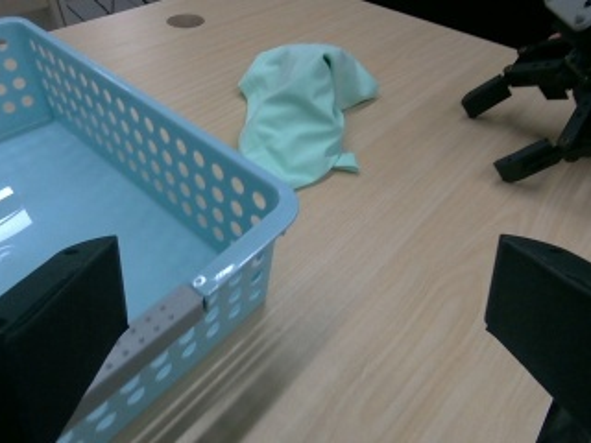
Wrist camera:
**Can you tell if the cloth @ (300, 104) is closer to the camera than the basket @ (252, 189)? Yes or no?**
No.

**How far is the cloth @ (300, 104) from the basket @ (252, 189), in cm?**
Around 14.1 cm.

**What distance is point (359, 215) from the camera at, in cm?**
Around 29.1 cm.

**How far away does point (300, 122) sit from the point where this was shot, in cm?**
Around 31.4 cm.

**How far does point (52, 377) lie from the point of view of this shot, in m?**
Around 0.063 m.

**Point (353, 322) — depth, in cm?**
Around 23.1 cm.

